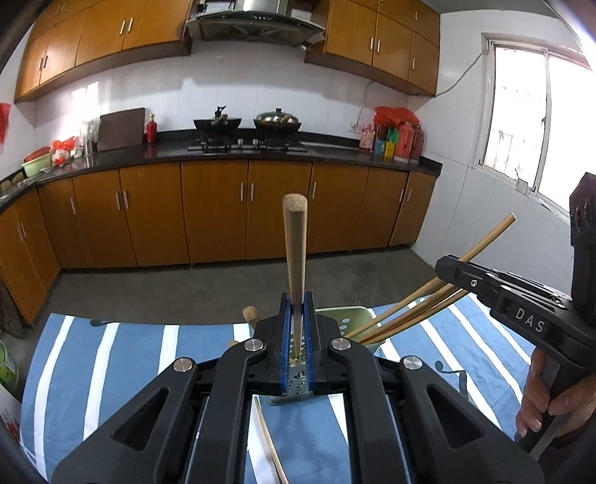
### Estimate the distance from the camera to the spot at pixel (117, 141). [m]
1.19

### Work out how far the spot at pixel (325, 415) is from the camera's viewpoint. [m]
0.26

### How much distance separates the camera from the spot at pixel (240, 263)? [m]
1.57

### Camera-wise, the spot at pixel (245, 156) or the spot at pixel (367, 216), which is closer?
spot at pixel (245, 156)

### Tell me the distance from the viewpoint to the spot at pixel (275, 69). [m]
1.39

